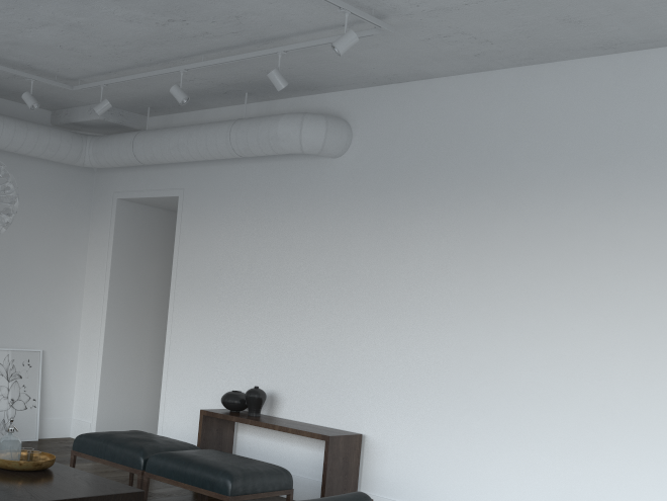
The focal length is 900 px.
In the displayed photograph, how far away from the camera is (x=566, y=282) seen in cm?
575

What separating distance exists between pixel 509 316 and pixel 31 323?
4849 mm

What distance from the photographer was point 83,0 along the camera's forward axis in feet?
17.7

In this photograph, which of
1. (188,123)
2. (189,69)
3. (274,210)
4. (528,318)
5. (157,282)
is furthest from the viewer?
(157,282)

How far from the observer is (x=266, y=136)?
22.9 ft

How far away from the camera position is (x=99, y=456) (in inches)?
243

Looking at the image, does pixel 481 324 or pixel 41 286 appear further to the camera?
pixel 41 286

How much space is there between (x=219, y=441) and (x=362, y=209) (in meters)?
2.24

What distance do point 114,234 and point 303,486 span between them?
11.1 feet

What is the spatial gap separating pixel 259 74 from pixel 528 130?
2.06 metres

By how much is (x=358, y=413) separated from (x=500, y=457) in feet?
3.92

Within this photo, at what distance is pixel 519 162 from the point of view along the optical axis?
19.9ft

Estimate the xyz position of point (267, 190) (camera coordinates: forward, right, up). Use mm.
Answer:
(7514, -556, 498)

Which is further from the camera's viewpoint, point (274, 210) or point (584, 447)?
point (274, 210)

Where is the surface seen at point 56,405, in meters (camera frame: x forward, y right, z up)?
(8.78, -2.78, -1.55)

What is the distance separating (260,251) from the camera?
7487 mm

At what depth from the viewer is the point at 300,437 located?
6.98 meters

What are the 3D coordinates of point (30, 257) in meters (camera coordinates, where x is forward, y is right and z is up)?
(8.54, -2.94, -0.07)

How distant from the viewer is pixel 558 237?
5824 millimetres

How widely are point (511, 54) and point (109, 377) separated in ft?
16.8

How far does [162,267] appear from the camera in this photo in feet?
30.5

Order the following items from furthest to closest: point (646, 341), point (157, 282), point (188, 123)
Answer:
point (157, 282), point (188, 123), point (646, 341)
